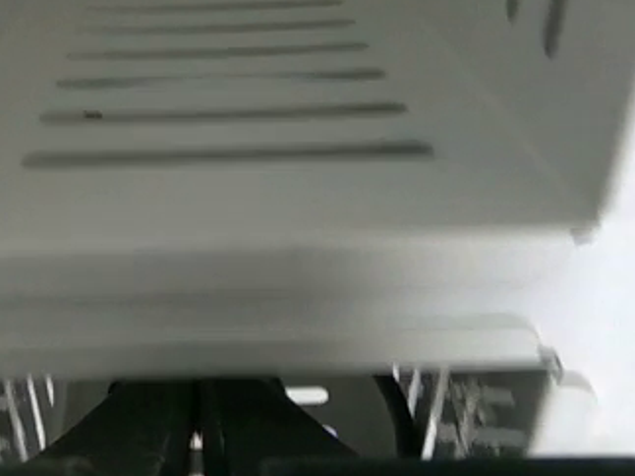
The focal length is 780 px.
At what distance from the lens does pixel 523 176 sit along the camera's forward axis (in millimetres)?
89

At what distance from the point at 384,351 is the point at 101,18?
0.274 feet

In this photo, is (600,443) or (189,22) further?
(189,22)

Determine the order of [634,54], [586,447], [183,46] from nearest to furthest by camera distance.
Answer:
[634,54]
[586,447]
[183,46]

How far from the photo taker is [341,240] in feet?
0.257

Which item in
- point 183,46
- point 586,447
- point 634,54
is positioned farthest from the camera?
point 183,46

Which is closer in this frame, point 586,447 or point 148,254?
point 148,254

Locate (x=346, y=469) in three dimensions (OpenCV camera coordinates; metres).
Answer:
(0.001, 0.010, 0.035)

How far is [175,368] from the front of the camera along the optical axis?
8.3 centimetres

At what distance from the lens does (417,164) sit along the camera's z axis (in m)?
0.091

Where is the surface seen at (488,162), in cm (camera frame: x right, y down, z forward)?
(1.9, -0.9, 9.2)

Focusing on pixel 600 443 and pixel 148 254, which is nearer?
pixel 148 254

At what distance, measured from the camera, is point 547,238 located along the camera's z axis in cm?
8.2

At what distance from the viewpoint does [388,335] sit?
0.085 m

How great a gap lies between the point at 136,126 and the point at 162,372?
1.26 inches

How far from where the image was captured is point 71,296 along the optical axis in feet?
0.252

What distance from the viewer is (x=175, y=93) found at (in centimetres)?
10.6

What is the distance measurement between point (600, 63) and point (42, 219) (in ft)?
0.190

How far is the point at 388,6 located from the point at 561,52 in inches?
2.38

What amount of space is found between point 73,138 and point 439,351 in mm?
50

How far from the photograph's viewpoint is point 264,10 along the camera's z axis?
0.139m

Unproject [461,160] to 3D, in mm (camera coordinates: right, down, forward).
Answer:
(16, -9, 92)
